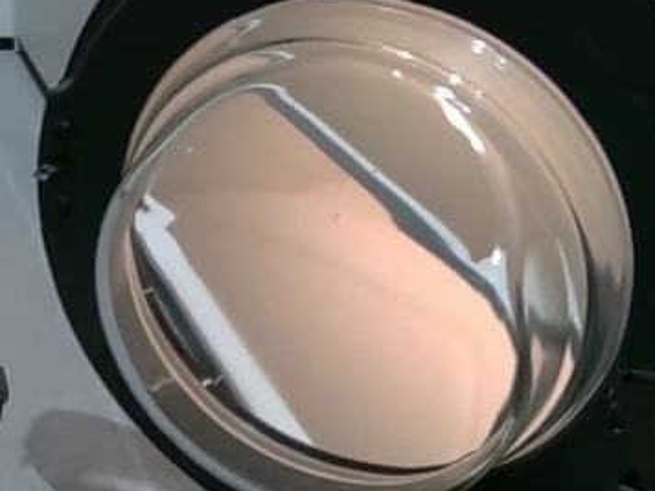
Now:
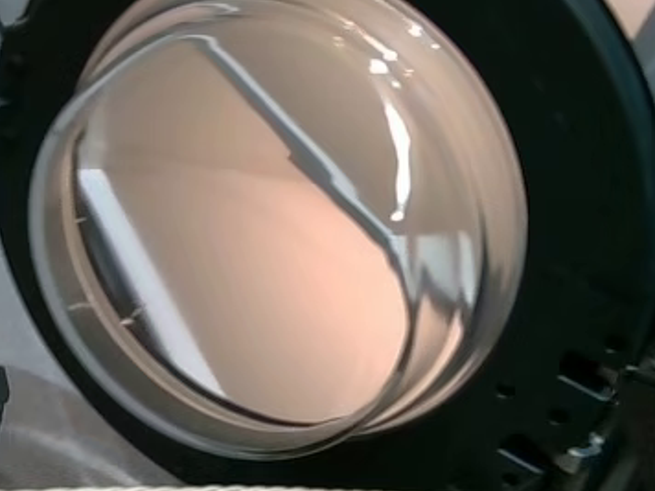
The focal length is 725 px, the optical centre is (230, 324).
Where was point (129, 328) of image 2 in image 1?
[211, 389]
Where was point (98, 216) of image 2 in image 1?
[169, 282]
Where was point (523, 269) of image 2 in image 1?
[632, 292]
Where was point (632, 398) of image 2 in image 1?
on the gripper
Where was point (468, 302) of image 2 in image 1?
[577, 339]
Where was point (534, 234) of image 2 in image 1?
[646, 260]
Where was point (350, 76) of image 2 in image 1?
[427, 113]
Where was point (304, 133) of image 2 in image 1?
[381, 177]
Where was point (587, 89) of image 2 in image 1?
out of view
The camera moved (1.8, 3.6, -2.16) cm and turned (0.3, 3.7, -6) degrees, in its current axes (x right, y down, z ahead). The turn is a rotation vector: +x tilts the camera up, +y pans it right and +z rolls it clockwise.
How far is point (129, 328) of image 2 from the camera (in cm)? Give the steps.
Same point in image 1: (211, 389)
Lens distortion: small
Corrected for the turn = (211, 389) rotated by (-0.3, -3.7, 6) degrees = (157, 388)
Disparity in y = 388 − 328 = 60 px
Pixels from centre = 388 − 324 = 64 px
Depth = (focal length × move down − pixels from centre × move ahead) ÷ disparity = (725 × 3.6 − 64 × (-2.16)) ÷ 60 = (2610 − (-138.24)) ÷ 60 = 2748.24 ÷ 60 = 45.8 cm
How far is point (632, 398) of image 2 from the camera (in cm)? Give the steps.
Same point in image 1: it moves with the camera, so can't triangulate
Estimated depth ≈ 10.5 cm
